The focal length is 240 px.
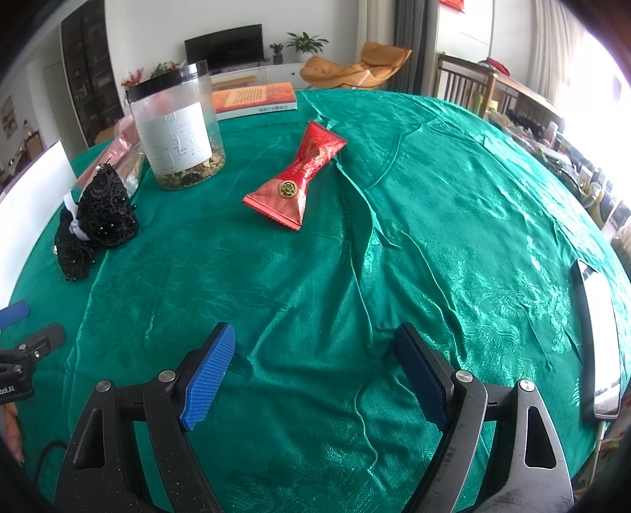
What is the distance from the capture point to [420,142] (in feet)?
0.881

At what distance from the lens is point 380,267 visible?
0.470ft

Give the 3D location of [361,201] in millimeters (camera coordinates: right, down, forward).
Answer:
(37, -45, 178)

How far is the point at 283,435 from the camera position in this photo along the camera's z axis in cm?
8.6

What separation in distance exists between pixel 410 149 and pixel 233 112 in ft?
0.924

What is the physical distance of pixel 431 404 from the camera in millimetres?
67

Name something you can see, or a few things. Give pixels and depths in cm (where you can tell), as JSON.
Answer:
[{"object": "red soft packet", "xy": [299, 173], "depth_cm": 17.3}, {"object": "book", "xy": [254, 100], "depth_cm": 34.2}, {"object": "phone-like slab", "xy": [599, 339]}]

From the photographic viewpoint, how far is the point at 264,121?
0.315 meters

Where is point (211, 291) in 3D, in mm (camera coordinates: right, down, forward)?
(-59, 18, 135)

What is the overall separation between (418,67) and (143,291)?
8.836 feet

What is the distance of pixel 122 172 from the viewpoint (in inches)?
7.49

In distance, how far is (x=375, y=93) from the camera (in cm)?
45.5

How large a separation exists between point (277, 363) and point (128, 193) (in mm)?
219

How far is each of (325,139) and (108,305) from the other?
22.5 cm

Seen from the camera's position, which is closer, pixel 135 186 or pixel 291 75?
pixel 135 186

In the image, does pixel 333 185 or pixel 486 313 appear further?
pixel 333 185

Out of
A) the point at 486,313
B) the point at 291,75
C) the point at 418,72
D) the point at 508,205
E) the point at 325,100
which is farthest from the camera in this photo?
the point at 291,75

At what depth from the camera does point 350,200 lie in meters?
0.182
